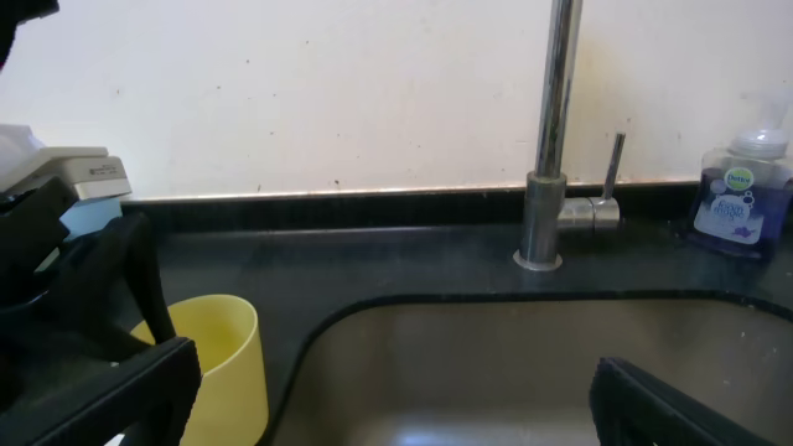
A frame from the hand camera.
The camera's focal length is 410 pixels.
**To push the yellow cup at (213,317) closer to the faucet at (552,212), which way in the camera image should the gripper shove it, left or right?**
right

**Which of the yellow cup at (213,317) or the faucet at (552,212) would come nearer the other if slid rightward in the camera's view?**
the yellow cup

